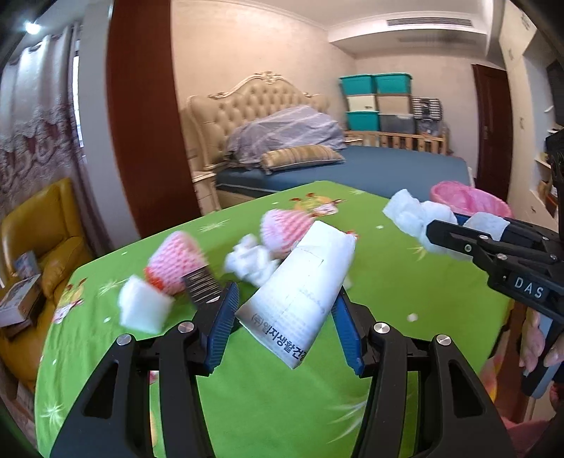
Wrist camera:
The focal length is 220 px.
1. I want to know how far the surface at 246,406 is from the camera. A rough figure will do.
Somewhere near 14 centimeters.
2. Along the viewing direction, how far away is the surface at 279,185? A rough figure will do.
The depth is 136 centimeters.
3. What's the depth of the surface at 322,108 in this frame? A rough figure will do.
Roughly 272 centimeters.
4. Which has the larger distance to the camera, the surface at 342,181 or the surface at 268,231?
The surface at 342,181 lies farther out.
5. Who is nearer to the camera, the surface at 122,229 or the surface at 400,294?
The surface at 400,294 is closer to the camera.
